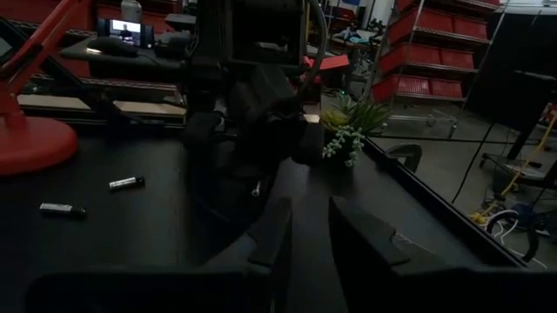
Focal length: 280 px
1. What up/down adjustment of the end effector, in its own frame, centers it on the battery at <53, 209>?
10.7cm down.
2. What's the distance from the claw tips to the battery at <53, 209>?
33.4cm.
